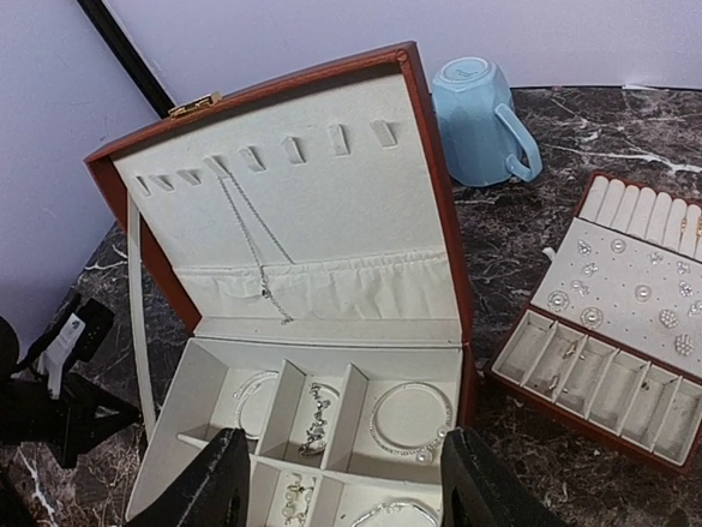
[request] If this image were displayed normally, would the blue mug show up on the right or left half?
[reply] right
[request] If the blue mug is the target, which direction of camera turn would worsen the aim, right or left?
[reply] left
